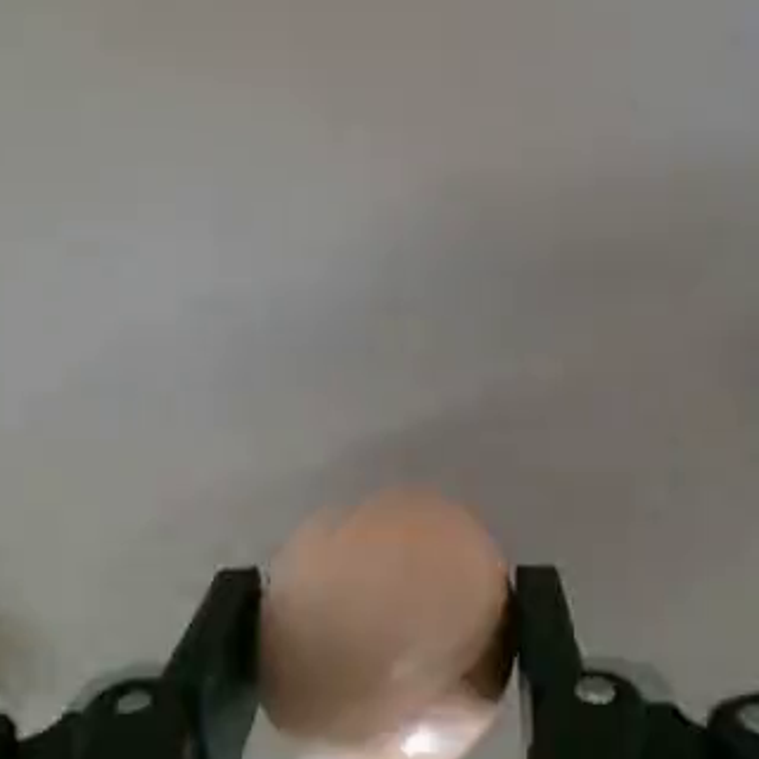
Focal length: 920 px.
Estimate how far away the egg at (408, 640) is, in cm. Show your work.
Physical size ~ 3.5 cm
Opposite edges: (259, 640), (504, 640)
Apparent size = 504 - 259 = 245 px
Depth = focal length * physical size / apparent size = 920 * 3.5 / 245 = 13.1 cm
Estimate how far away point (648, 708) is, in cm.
10.6
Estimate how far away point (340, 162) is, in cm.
28.1
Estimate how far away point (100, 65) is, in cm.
30.5
